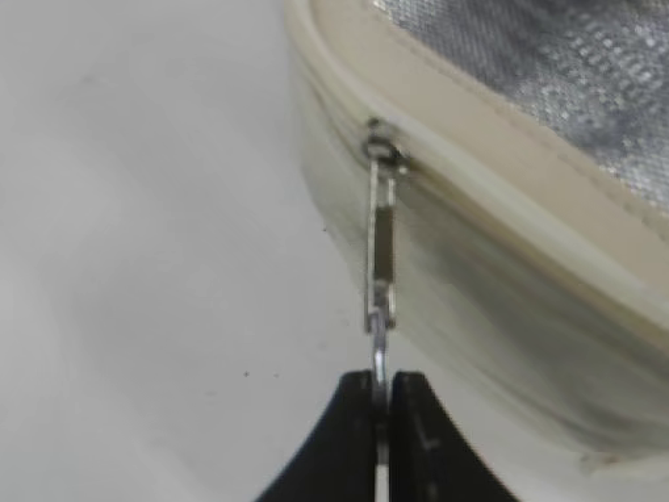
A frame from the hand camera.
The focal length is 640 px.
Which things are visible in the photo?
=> The photo shows a pouch-like item with a shiny lining, a metal pull attached to its edge, a pair of gripper jaws and a pale surface.
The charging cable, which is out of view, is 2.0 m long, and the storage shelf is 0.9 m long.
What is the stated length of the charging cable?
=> The stated length of the charging cable is 2.0 m.
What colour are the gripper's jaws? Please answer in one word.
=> Black
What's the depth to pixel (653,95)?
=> Looks like 115 mm.
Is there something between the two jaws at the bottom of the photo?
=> Yes, the end of a slender metallic piece is between the jaws.
